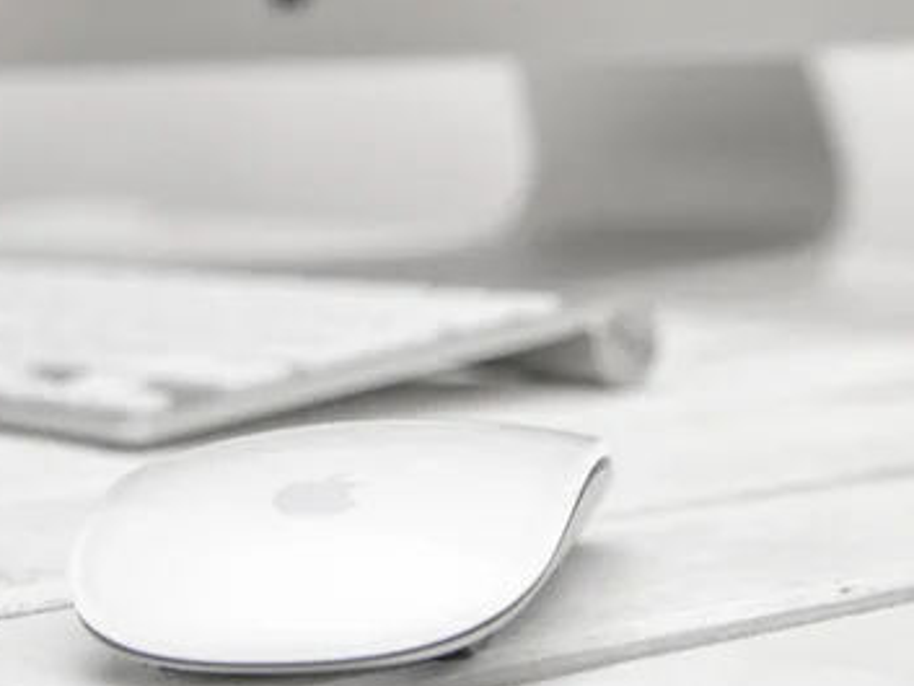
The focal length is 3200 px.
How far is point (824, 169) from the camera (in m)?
0.764
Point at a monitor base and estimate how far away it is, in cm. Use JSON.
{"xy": [381, 161], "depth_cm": 100.1}
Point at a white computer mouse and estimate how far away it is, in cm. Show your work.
Position in the image: (335, 544)
Endpoints: (76, 586), (599, 498)
Apparent size = sqrt((599 - 76)^2 + (586 - 498)^2) = 530 px
Actual size ≈ 6.9 cm
Depth = focal length * actual size / apparent size = 3200 * 6.9 / 530 = 41.7 cm
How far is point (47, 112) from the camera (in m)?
1.139
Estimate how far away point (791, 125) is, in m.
0.772
